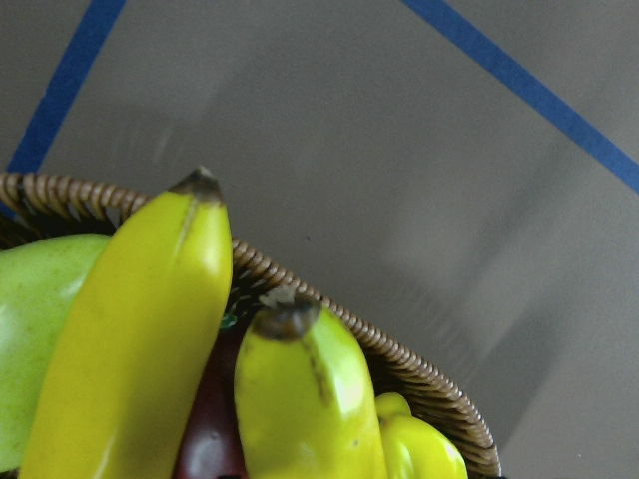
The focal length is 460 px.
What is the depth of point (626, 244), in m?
0.234
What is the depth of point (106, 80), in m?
0.175
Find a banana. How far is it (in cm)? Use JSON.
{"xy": [136, 341], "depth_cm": 11.4}
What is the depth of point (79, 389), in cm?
11.5
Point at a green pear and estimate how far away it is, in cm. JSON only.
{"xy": [43, 273], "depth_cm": 13.7}
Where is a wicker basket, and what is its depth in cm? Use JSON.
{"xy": [52, 205], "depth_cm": 14.7}
